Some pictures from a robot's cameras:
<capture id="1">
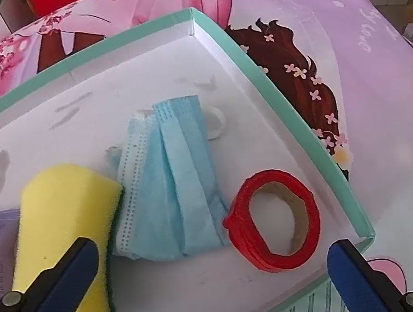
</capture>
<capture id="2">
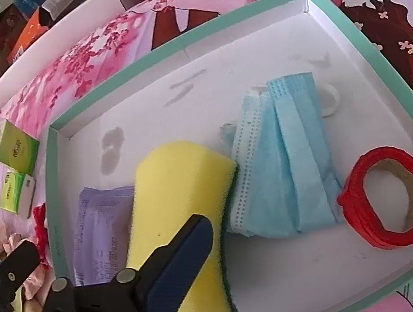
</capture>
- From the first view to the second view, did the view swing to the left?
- yes
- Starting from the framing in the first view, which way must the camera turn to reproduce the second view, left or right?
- left
